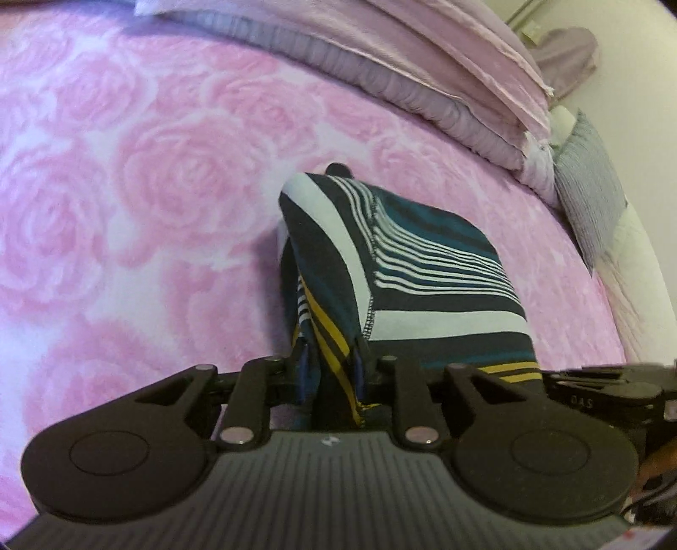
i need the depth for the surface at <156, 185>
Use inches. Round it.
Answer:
~8 inches
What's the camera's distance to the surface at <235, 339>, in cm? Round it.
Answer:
~17 centimetres
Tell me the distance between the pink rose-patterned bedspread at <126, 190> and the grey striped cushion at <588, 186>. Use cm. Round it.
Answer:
~107 centimetres
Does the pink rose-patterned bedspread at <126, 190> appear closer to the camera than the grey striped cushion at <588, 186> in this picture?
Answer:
yes
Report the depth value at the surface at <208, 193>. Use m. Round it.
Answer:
~0.21 metres
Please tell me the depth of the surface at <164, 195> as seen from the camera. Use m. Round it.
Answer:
~0.20 metres
